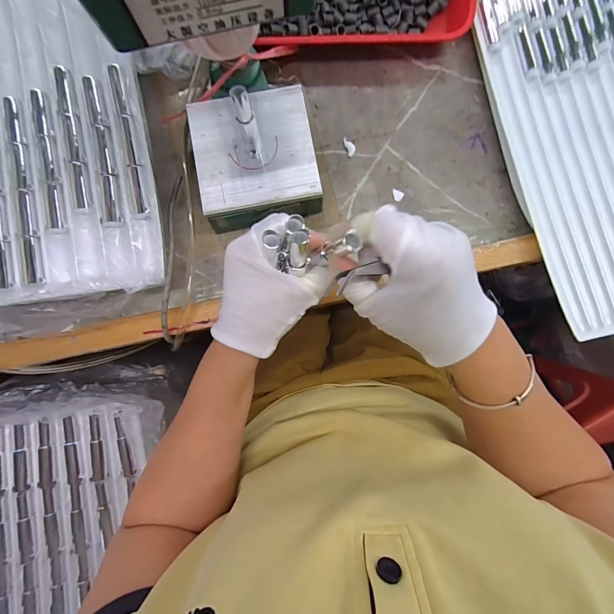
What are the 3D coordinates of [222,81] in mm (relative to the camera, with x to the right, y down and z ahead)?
(-87, -232, 339)

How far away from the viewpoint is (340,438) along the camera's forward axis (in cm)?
30.3

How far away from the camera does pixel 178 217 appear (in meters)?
0.358

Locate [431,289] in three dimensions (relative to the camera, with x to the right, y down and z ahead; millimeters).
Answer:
(73, -10, 193)

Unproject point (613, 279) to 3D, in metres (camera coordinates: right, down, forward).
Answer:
(0.319, -0.029, 0.343)

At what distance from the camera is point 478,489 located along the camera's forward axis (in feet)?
0.687

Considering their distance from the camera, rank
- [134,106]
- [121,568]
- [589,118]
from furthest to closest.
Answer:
[589,118], [134,106], [121,568]

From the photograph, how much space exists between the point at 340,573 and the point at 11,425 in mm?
438

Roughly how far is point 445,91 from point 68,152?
422 millimetres

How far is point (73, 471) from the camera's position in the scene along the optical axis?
40.0 centimetres

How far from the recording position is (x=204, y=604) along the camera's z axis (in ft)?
0.551

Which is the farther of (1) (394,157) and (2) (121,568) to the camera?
(1) (394,157)

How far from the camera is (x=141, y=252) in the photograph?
0.336 meters

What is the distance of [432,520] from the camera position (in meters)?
0.191

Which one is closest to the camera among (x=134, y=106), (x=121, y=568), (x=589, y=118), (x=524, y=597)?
(x=524, y=597)

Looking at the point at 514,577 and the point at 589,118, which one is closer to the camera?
the point at 514,577

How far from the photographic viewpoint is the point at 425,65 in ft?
1.280

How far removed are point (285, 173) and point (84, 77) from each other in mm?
223

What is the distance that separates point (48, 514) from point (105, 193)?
38.1 centimetres

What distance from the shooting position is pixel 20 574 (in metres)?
0.381

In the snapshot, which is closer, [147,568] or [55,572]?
[147,568]

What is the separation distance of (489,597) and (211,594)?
0.453 feet

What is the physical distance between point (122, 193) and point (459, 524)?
0.391 metres
